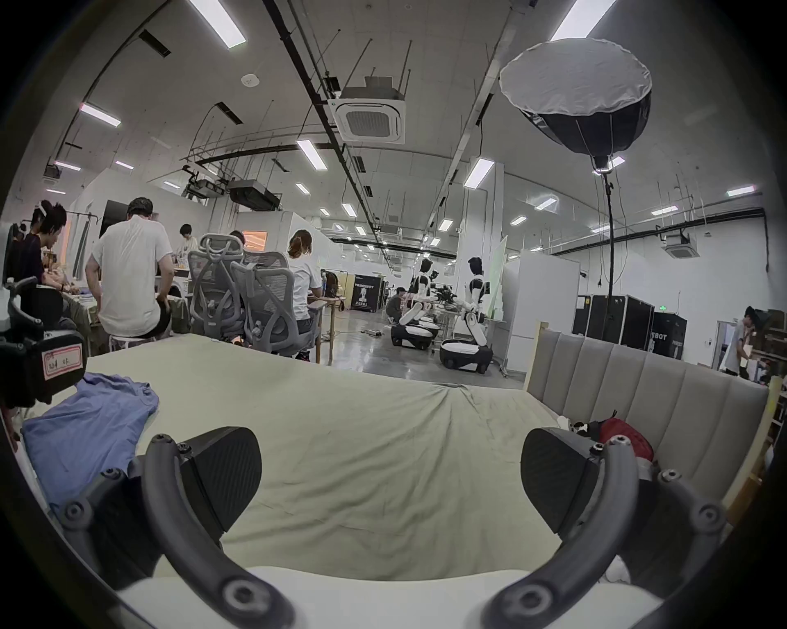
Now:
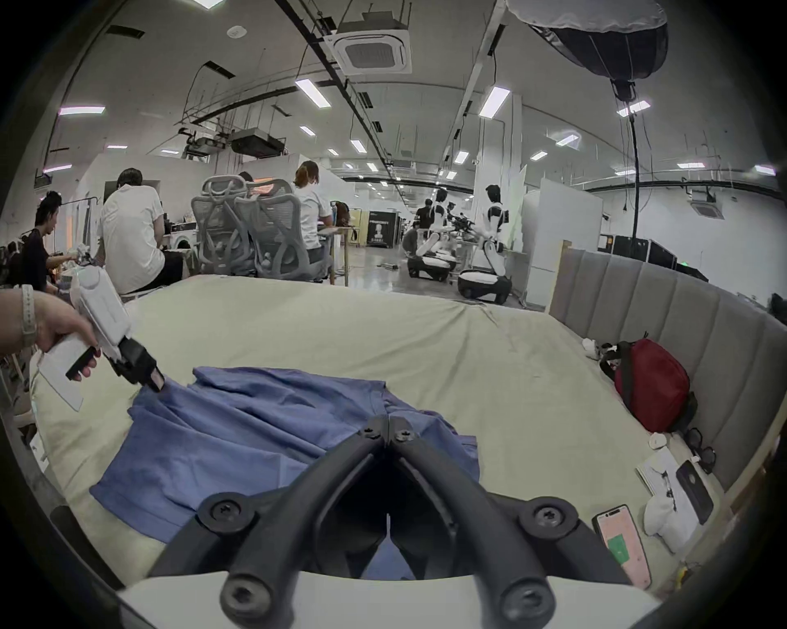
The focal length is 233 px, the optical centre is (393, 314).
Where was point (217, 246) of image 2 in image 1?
[209, 303]
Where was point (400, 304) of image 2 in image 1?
[387, 389]
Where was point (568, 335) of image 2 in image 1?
[544, 414]
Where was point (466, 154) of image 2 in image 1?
[450, 222]
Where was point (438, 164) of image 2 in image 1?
[423, 229]
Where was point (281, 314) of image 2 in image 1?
[276, 398]
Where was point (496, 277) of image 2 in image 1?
[477, 346]
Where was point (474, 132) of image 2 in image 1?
[458, 200]
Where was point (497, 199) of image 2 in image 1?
[478, 271]
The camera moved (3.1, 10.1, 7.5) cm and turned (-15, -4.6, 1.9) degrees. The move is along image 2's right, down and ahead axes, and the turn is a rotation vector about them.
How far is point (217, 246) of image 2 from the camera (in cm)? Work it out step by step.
Same point in image 1: (209, 303)
Lens distortion: too large to triangulate
Estimated depth ≈ 142.3 cm
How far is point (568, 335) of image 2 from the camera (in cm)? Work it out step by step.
Same point in image 1: (544, 414)
Lens distortion: too large to triangulate
Estimated depth ≈ 74.2 cm
